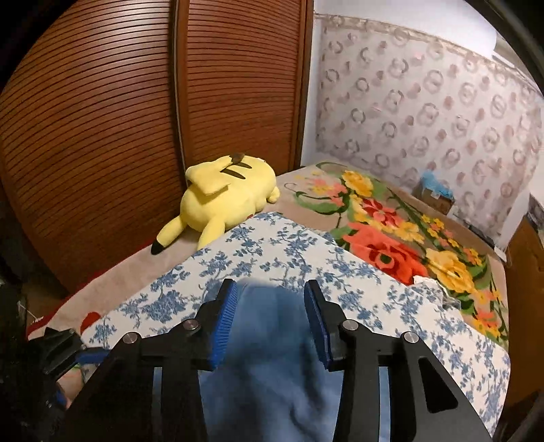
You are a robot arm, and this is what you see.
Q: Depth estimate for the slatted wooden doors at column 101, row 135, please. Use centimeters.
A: 42.3 centimeters
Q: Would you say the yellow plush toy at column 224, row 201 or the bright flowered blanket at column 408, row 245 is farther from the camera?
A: the bright flowered blanket
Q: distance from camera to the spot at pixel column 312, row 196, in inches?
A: 37.8 inches
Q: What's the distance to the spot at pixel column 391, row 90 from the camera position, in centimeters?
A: 124.3 centimeters
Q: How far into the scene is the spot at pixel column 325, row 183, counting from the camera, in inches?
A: 42.6 inches
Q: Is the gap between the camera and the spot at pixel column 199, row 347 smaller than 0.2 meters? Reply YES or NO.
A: YES
